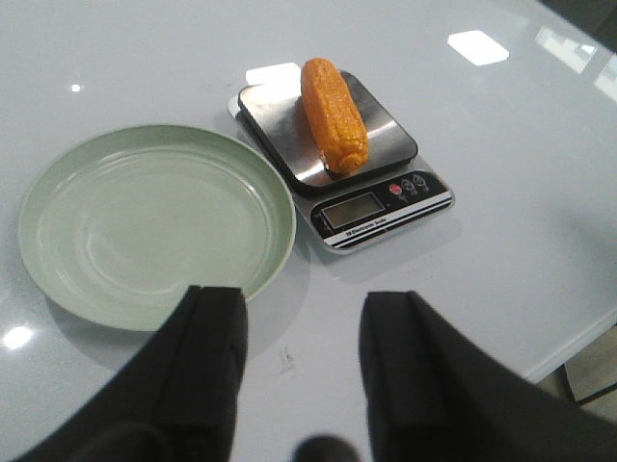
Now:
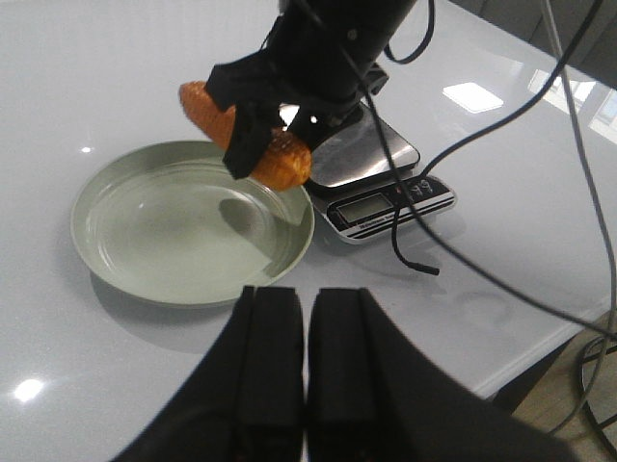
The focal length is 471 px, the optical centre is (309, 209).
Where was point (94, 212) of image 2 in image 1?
[49, 213]
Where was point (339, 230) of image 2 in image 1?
[323, 238]
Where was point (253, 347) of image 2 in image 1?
on the gripper
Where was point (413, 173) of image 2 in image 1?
[408, 169]
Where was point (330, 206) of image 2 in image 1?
[314, 208]
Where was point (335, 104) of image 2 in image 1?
moved
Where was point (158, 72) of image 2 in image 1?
[131, 35]
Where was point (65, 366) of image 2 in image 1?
[11, 397]
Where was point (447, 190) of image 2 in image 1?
[445, 189]
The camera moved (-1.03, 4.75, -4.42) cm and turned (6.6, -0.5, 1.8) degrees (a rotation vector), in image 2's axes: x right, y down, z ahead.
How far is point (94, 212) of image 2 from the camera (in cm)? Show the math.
In image 1: (49, 213)
Lens distortion: small
Without the rotation = (49, 213) rotated by (-6.6, 0.5, -1.8) degrees = (53, 276)
Shift in y = 276 - 212 = 64 px
Pixels from centre = 276 - 209 = 67 px
Depth = (focal length * move down - pixels from centre * move ahead) / shift = (471 * 4.75 - 67 * (-4.42)) / 64 = (2237.25 - (-296.14)) / 64 = 2533.39 / 64 = 39.6 cm
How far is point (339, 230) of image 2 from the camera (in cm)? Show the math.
In image 1: (323, 238)
Lens distortion: small
Without the rotation = (323, 238) rotated by (-6.6, 0.5, -1.8) degrees = (329, 293)
Shift in y = 293 - 230 = 63 px
Pixels from centre = 293 - 209 = 84 px
Depth = (focal length * move down - pixels from centre * move ahead) / shift = (471 * 4.75 - 84 * (-4.42)) / 63 = (2237.25 - (-371.28)) / 63 = 2608.53 / 63 = 41.4 cm
